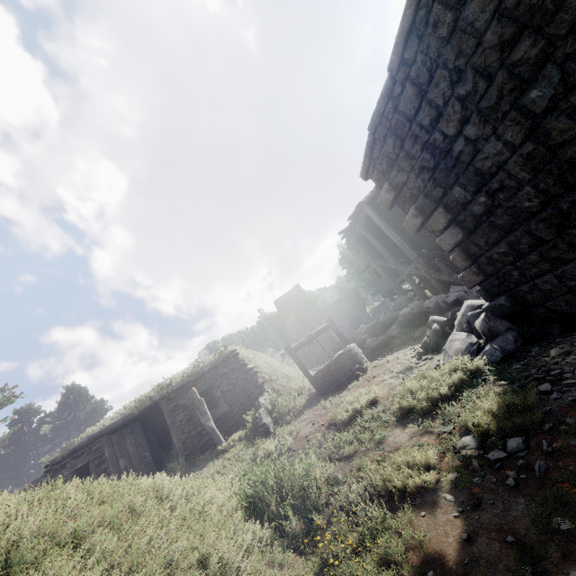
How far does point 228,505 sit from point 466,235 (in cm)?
601

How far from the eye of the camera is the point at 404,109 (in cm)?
508

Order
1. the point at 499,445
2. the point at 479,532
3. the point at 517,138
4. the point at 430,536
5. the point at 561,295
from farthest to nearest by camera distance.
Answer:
the point at 561,295 → the point at 517,138 → the point at 499,445 → the point at 430,536 → the point at 479,532

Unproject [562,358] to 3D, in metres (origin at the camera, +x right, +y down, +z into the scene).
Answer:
(3.92, 1.01, 4.12)

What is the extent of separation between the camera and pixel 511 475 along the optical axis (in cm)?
275

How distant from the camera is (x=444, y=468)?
3.31m

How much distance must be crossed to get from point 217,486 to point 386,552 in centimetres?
267

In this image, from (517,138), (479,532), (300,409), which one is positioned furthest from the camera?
(300,409)

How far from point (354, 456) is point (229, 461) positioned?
431cm

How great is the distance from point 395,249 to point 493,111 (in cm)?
2022

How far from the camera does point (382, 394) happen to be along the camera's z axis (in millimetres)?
6375

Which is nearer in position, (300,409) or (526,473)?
(526,473)

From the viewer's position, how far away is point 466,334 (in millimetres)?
5848

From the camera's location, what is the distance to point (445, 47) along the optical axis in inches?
157

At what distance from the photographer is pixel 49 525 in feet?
7.31

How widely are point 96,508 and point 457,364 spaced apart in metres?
5.53

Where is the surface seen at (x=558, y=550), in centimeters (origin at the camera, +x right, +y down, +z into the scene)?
(189, 183, 201)

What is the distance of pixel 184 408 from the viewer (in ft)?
37.2

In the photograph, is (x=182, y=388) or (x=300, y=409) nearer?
(x=300, y=409)

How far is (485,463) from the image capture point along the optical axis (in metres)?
3.07

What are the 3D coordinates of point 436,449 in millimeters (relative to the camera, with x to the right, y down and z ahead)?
(1787, 1938, 3455)

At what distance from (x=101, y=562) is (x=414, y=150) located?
6803 mm

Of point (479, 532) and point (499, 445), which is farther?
point (499, 445)
